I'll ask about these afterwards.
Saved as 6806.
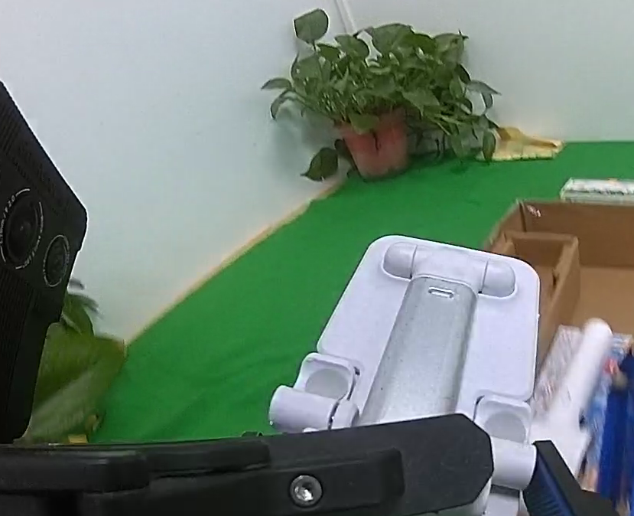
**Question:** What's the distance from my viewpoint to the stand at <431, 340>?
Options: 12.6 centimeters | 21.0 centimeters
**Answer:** 12.6 centimeters

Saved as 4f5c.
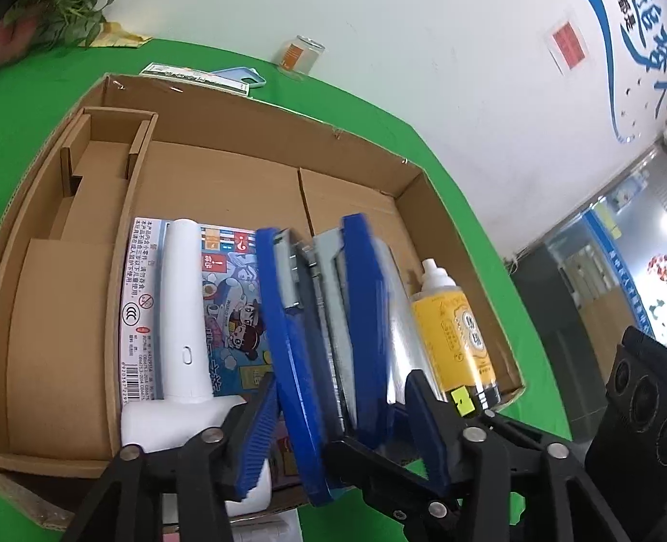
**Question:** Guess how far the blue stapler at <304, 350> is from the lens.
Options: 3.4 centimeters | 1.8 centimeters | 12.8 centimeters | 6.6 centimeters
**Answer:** 12.8 centimeters

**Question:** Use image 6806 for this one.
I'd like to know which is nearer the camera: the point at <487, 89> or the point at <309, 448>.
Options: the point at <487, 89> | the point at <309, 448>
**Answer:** the point at <309, 448>

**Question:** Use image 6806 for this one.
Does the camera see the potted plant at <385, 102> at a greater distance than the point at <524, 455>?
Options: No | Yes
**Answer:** Yes

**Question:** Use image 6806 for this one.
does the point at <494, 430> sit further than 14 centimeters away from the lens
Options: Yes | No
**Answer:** No

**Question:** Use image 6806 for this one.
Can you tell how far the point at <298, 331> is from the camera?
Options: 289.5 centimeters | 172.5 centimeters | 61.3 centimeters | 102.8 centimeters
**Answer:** 61.3 centimeters

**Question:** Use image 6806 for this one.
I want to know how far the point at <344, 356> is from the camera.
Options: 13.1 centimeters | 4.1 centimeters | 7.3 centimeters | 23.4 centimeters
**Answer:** 13.1 centimeters

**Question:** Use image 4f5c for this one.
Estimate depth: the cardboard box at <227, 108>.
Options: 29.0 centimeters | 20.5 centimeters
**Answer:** 29.0 centimeters

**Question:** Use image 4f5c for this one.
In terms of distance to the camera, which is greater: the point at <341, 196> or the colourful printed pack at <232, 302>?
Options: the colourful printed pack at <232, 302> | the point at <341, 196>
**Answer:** the point at <341, 196>

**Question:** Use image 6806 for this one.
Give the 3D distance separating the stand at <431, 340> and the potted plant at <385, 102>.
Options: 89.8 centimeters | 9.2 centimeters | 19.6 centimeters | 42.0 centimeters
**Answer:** 89.8 centimeters

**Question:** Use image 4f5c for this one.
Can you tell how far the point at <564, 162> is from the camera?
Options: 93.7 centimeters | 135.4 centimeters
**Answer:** 135.4 centimeters

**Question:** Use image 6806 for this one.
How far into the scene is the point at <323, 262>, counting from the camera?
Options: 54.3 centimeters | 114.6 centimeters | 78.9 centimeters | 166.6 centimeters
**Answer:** 78.9 centimeters

